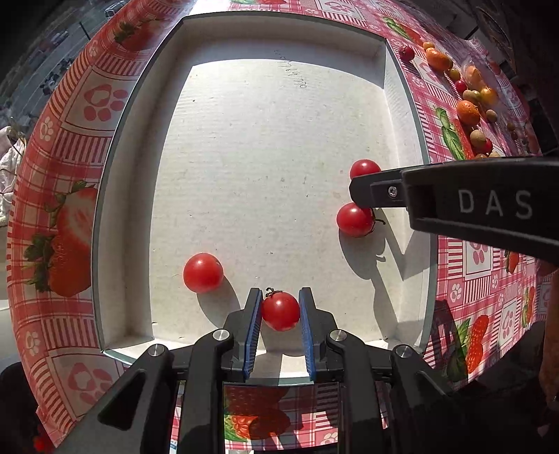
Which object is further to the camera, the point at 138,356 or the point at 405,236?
the point at 405,236

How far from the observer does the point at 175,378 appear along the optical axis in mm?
60

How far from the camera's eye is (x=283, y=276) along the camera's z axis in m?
0.132

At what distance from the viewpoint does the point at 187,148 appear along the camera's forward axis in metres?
0.130

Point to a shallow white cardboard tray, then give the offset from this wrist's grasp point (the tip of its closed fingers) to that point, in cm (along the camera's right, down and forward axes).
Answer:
[266, 147], offset (-1.0, -9.6, 0.5)

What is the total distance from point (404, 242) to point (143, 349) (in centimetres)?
19.6

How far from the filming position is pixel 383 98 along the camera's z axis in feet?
0.507

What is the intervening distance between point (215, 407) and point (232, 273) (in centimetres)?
8.9

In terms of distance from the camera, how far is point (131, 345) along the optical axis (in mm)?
102

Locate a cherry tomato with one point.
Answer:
[281,311]

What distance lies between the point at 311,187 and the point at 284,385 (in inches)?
4.71

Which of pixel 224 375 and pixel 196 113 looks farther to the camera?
pixel 196 113

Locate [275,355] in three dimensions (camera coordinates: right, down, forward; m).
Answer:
(-0.004, 0.075, 0.124)

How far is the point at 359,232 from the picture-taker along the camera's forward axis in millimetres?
123

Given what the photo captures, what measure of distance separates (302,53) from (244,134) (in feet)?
0.370

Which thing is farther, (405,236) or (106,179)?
(405,236)

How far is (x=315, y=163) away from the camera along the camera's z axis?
0.456ft

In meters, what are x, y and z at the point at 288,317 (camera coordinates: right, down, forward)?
(0.004, 0.042, 0.109)

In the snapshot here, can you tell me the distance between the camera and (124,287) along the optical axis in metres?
0.117
